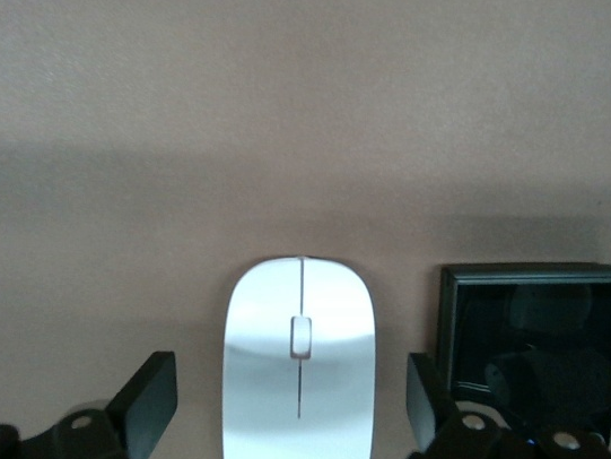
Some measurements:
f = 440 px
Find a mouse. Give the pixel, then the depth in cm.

x=298, y=365, 15.8 cm

